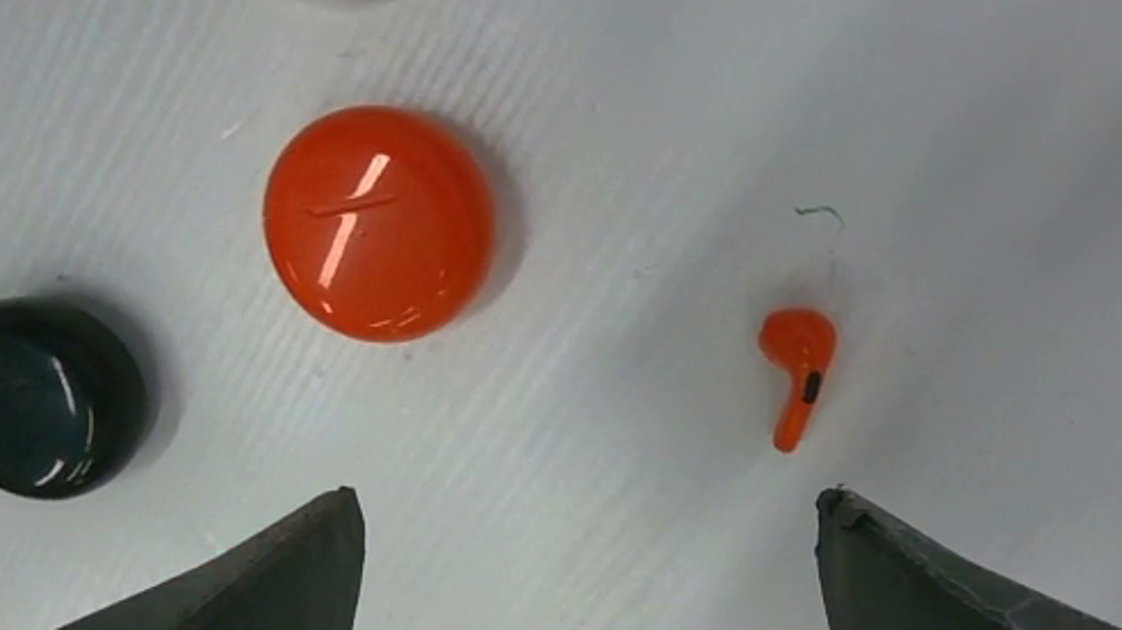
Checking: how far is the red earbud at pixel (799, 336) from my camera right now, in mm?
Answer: That's 188 mm.
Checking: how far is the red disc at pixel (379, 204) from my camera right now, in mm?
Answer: That's 177 mm.
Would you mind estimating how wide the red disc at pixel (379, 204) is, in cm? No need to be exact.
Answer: It's about 5 cm across.
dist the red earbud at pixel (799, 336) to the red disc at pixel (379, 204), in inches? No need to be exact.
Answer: ~4 in
